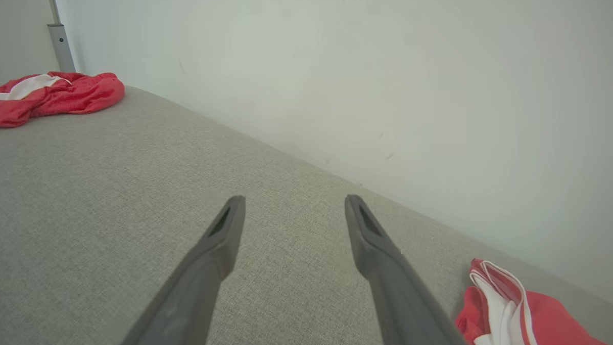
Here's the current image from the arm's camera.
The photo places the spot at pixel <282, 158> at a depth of 16 in.
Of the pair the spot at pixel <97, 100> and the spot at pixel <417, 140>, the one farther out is the spot at pixel <417, 140>.
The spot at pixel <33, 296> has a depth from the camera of 7 in.
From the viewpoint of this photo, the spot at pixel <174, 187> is 11 in away.
